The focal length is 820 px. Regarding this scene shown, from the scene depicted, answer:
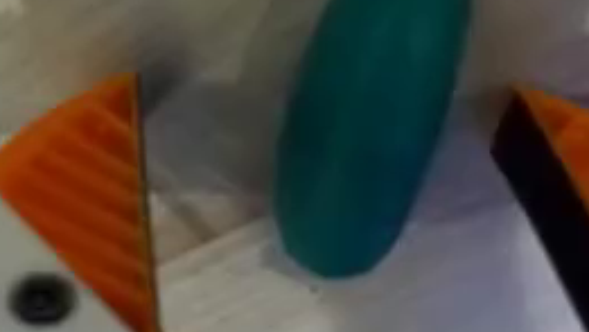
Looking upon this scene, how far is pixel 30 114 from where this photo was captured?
18.8 centimetres

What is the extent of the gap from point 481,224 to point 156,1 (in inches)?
4.10

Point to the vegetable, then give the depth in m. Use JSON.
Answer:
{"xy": [375, 95], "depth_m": 0.167}

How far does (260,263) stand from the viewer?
22.5 centimetres

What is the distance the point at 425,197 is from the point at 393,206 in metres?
0.041

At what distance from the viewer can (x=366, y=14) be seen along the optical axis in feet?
0.532

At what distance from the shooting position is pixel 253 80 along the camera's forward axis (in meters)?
0.192

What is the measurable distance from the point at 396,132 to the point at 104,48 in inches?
2.59

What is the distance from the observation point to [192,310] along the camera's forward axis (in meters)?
0.232

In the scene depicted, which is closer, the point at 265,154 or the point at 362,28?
the point at 362,28

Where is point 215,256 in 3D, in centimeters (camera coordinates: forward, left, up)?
(22.2, 2.1, -2.4)

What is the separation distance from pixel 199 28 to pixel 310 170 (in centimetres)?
4.0

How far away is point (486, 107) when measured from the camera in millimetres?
206

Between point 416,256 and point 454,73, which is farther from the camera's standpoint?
point 416,256

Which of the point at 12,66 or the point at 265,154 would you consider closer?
the point at 12,66

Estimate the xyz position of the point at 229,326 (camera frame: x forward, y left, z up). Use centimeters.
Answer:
(23.7, 1.9, -4.6)

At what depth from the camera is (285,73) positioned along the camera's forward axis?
192 mm

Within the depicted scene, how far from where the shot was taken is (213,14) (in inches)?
7.14
